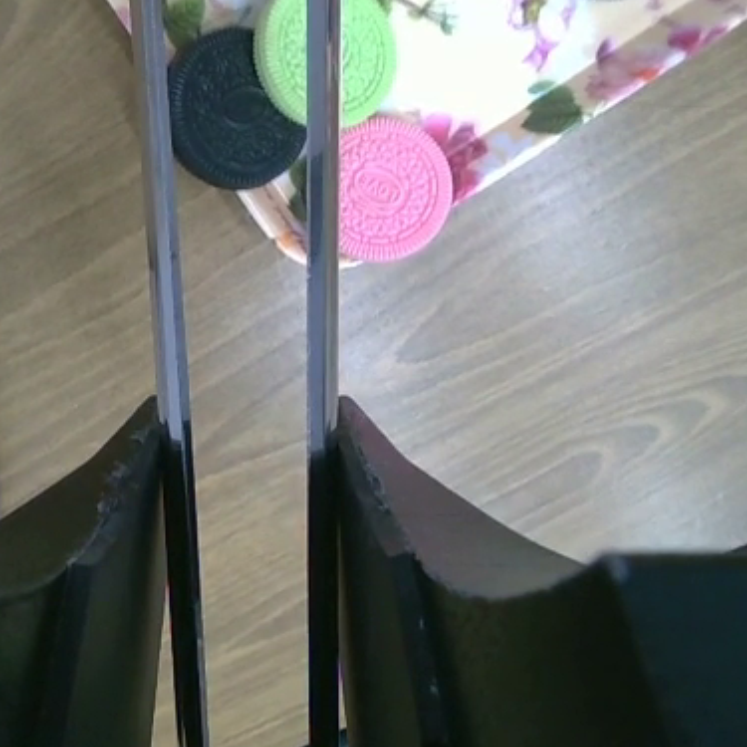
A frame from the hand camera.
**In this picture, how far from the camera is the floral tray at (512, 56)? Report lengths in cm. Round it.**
25 cm

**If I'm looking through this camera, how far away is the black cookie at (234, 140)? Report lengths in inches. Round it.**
9 in

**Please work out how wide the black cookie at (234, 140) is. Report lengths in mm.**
31 mm

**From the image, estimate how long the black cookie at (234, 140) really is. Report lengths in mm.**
44 mm

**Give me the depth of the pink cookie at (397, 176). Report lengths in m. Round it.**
0.24 m

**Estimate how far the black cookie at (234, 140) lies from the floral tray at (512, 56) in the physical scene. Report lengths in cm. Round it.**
10 cm

